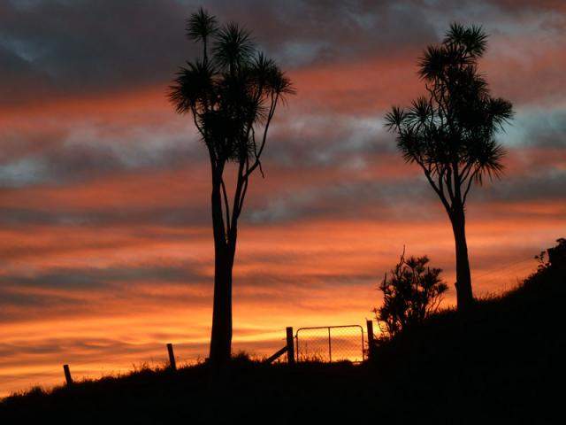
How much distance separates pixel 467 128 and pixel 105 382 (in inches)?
787

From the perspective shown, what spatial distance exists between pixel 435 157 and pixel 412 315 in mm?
10900

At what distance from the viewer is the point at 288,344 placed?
28219mm

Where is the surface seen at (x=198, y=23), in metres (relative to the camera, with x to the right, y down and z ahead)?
(-3.80, -8.49, 34.72)

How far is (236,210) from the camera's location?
3275 cm

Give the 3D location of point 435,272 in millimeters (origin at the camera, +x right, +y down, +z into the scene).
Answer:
(5580, 2184, 28234)

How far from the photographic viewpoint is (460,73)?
3731 centimetres

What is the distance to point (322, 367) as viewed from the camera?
27.7 m

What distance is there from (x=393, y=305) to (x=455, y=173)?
34.3 ft

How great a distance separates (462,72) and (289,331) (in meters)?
16.7

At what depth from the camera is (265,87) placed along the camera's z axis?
34.2 meters

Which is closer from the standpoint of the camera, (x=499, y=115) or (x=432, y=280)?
(x=432, y=280)

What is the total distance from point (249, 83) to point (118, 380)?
13893mm

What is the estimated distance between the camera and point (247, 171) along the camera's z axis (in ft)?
109

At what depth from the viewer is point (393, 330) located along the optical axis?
27.5 m

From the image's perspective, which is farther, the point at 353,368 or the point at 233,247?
the point at 233,247

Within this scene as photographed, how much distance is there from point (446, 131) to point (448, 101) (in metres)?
1.56

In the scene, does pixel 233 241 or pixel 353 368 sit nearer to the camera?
pixel 353 368

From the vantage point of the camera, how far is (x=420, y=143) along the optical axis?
3688cm

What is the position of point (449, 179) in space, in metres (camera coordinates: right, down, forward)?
(7.75, -1.54, 35.88)

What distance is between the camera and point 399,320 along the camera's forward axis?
27.7m
